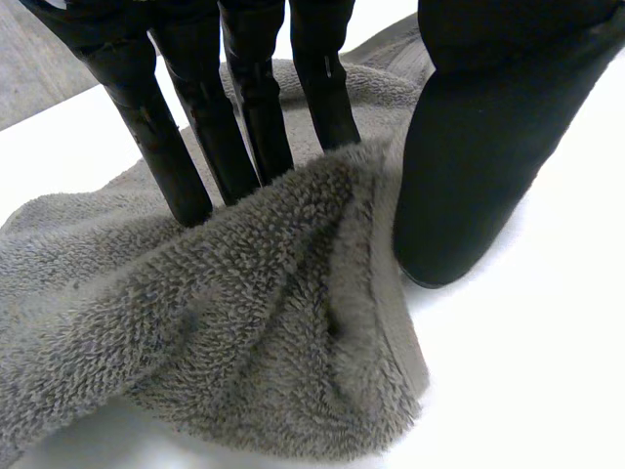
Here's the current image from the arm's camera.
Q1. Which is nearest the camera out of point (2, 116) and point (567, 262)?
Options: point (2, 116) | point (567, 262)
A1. point (567, 262)

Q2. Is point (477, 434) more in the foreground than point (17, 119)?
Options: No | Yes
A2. Yes

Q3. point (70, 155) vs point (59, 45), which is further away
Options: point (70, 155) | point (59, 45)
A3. point (59, 45)

